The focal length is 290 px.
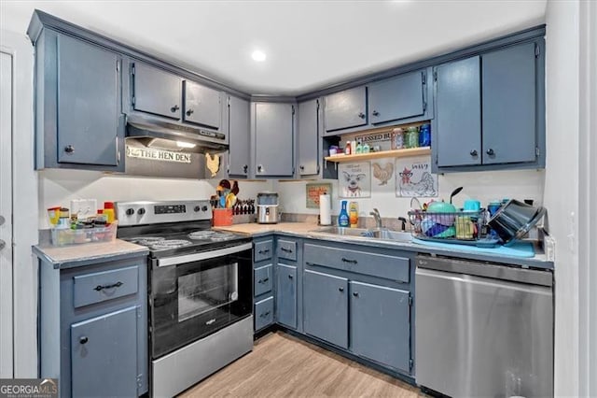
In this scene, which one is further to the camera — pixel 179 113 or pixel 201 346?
pixel 179 113

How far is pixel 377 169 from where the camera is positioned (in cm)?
273

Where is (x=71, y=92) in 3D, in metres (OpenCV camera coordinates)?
(-1.38, -0.65, 1.75)

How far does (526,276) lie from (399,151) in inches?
48.8

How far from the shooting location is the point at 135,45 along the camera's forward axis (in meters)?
2.01

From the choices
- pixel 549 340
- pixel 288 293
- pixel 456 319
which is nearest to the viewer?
pixel 549 340

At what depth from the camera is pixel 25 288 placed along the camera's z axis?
181 cm

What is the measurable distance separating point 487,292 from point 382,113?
4.95 ft

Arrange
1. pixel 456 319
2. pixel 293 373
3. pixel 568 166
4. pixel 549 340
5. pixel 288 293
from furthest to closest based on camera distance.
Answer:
pixel 288 293, pixel 293 373, pixel 456 319, pixel 549 340, pixel 568 166

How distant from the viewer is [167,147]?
2357 millimetres

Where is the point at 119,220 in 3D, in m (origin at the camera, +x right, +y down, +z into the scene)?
(-1.32, 0.16, 2.14)

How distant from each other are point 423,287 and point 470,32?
64.9 inches

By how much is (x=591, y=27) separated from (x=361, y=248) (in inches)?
65.5

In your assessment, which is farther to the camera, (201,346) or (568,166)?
(201,346)

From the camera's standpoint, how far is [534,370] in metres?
1.46

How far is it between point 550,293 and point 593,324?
3.46 ft

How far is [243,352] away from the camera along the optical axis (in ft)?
7.40

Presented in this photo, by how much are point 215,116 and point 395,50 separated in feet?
5.11

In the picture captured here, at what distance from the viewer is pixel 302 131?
2.96 metres

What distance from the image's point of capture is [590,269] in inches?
24.1

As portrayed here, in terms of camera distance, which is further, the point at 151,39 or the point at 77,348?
the point at 151,39

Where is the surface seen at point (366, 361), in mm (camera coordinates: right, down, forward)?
(499, 1193, 2133)

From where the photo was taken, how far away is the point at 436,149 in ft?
7.04
